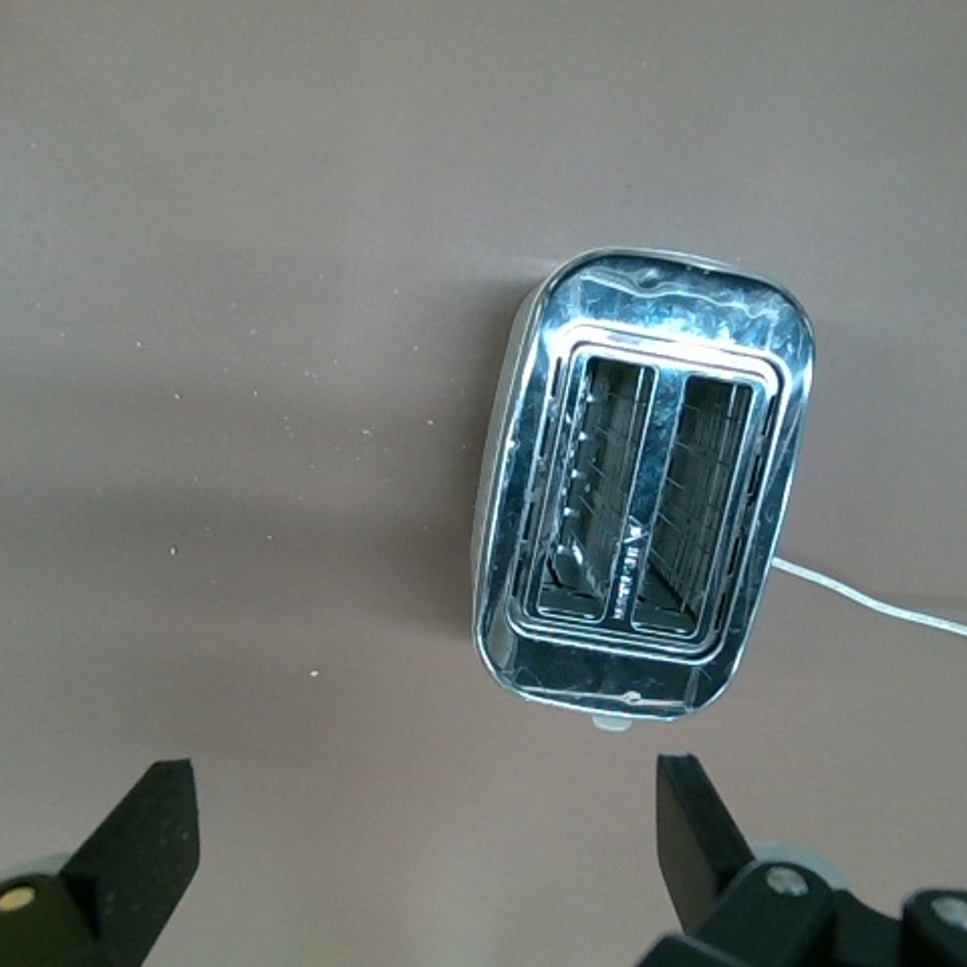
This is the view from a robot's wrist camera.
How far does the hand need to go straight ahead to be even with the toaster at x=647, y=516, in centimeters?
24.7 centimeters.
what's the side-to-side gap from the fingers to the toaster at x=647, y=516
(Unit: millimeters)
102 millimeters right.
